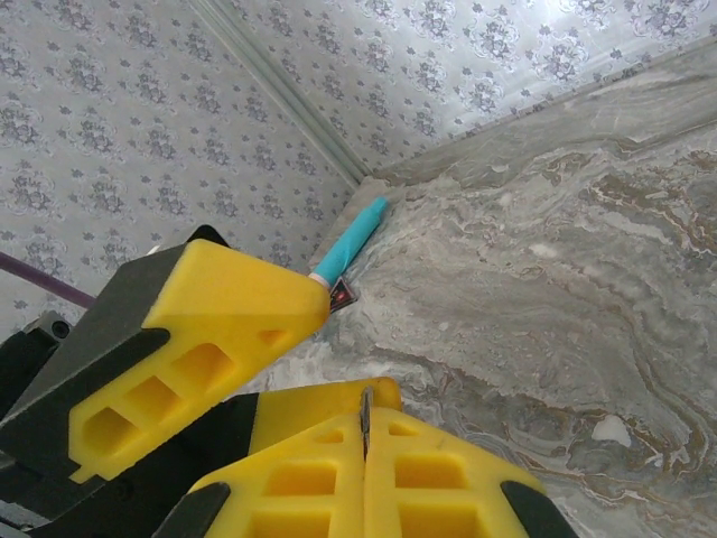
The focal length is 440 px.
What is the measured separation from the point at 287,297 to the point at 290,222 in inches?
27.94

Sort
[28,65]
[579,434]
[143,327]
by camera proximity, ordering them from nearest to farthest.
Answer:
[143,327] < [579,434] < [28,65]

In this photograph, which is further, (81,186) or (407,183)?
(407,183)

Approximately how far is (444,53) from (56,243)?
1.916 feet

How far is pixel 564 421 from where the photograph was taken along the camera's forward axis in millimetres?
282

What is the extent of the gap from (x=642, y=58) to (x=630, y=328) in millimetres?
374

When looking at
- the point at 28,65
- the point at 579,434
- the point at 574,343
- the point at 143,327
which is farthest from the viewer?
the point at 28,65

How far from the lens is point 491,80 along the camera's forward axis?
60.8 cm

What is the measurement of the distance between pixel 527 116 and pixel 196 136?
0.501 metres

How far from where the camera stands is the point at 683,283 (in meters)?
0.290

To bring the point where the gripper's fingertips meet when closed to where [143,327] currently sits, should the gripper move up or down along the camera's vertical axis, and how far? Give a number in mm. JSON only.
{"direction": "up", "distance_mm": 24}

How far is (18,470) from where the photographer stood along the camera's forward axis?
0.085 meters

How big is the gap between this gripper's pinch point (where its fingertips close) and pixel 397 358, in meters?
0.345

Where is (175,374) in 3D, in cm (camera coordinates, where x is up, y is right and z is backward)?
(-2.2, -3.9, -9.1)

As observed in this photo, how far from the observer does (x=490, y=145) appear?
1.969 feet

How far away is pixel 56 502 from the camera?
9.1cm

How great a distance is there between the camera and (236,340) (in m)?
0.094

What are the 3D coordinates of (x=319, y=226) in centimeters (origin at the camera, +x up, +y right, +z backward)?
(8.1, -7.6, -83.5)

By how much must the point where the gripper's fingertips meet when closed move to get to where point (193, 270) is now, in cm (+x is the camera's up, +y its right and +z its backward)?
(3.5, -3.9, -0.5)

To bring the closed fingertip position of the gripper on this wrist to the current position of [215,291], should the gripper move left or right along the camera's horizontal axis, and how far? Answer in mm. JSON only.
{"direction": "left", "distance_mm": 32}

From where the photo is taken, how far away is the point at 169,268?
0.103 m

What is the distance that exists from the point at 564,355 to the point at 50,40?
0.729 m

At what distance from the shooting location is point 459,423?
334mm

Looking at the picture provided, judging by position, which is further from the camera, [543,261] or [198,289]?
[543,261]

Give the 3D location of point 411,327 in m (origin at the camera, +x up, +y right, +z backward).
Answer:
(-0.060, 0.053, -0.450)

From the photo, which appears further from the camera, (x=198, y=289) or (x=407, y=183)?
(x=407, y=183)

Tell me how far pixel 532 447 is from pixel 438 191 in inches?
15.60
